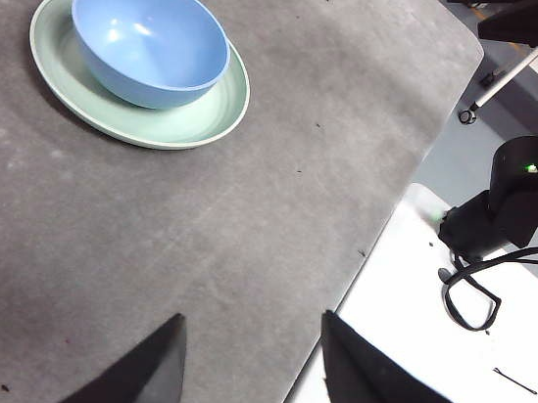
### Compute the x-y correction (tool frame, no approach) needed to point the gripper at the green plate at x=196, y=124. Use a full sentence.
The horizontal and vertical correction to target the green plate at x=196, y=124 is 5.8 cm left and 0.6 cm up.

### Up-down offset from the TCP line to the blue bowl at x=153, y=44, per the wrist camera? Use a full sentence.
The tool-frame vertical offset from the gripper line to the blue bowl at x=153, y=44 comes out to 7.8 cm up.

### how far ahead of the gripper tips is the blue bowl at x=153, y=44 along its axis
Use a full sentence.
Looking down the gripper's axis, the fingertips are behind the blue bowl at x=153, y=44 by 36.9 cm.

### Should the hand be moved left or right to match up with the blue bowl at x=153, y=44? Use a full sentence.
To line up with the blue bowl at x=153, y=44, the gripper must shift left.

### Forward gap along the gripper's pointing direction between gripper tips and the green plate at x=196, y=124? Use a full sentence.
The along-axis distance from the fingertips to the green plate at x=196, y=124 works out to 32.8 cm.

